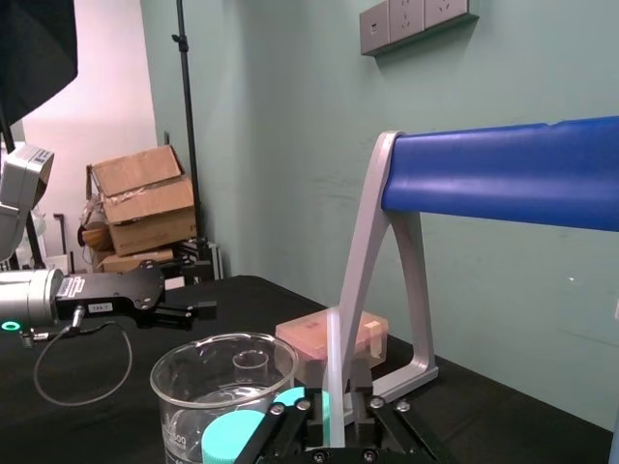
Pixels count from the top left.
Let me know the depth of the spot at (456, 224).
A: 0.2 m B: 0.7 m C: 0.5 m D: 0.3 m
Answer: B: 0.7 m
From this vantage point, how far off is the spot at (216, 157)?
A: 1.7 m B: 0.8 m C: 1.2 m
Answer: A: 1.7 m
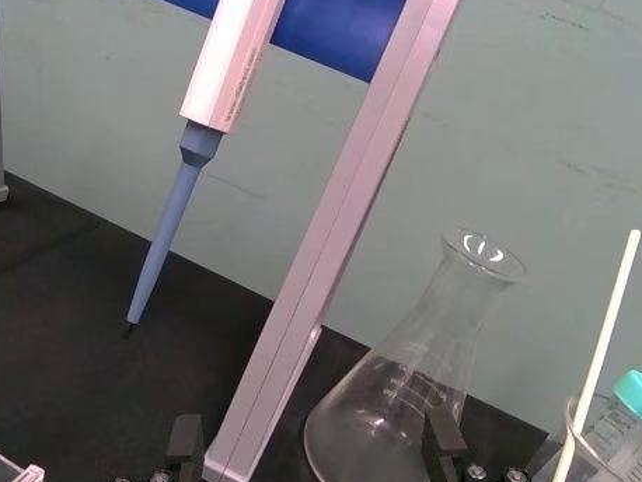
Let me know the depth of the spot at (411, 185).
A: 0.3 m B: 0.7 m C: 2.6 m D: 1.3 m
Answer: B: 0.7 m
From this vantage point, how far off is the spot at (191, 373)?
A: 0.2 m B: 0.3 m C: 0.6 m D: 1.0 m
Answer: B: 0.3 m
